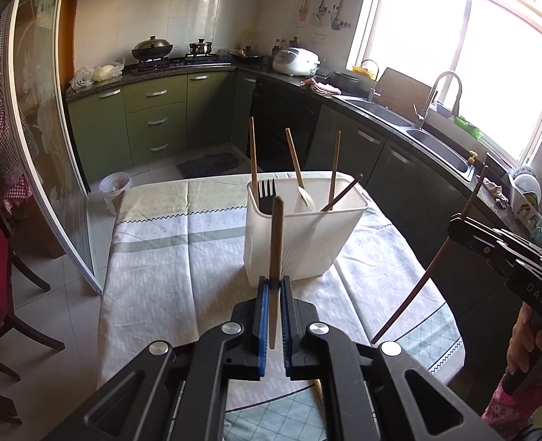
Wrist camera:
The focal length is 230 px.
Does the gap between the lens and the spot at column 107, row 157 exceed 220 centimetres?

nope

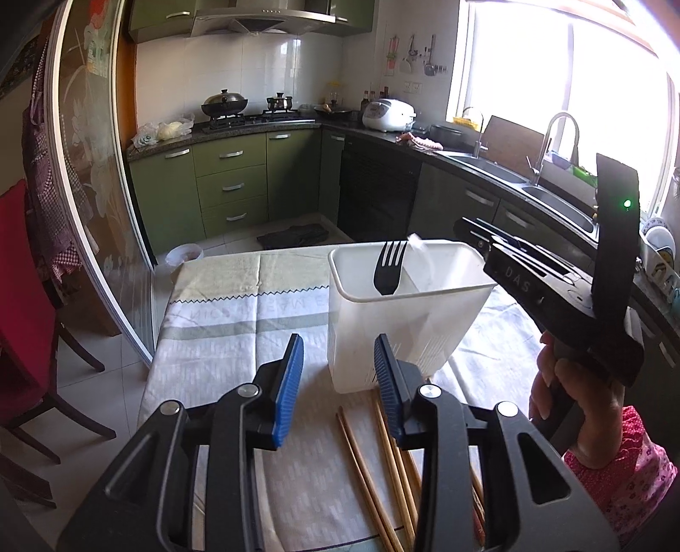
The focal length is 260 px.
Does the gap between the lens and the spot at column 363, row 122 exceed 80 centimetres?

yep

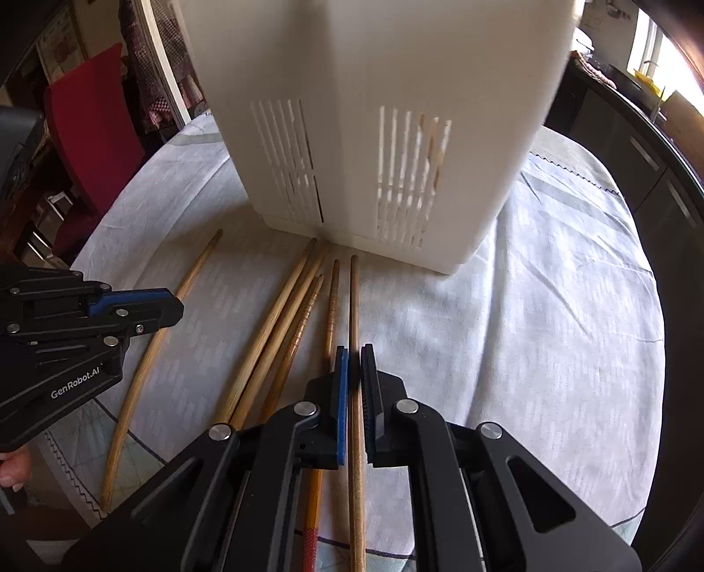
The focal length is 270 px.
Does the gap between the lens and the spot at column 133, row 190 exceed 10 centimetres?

yep

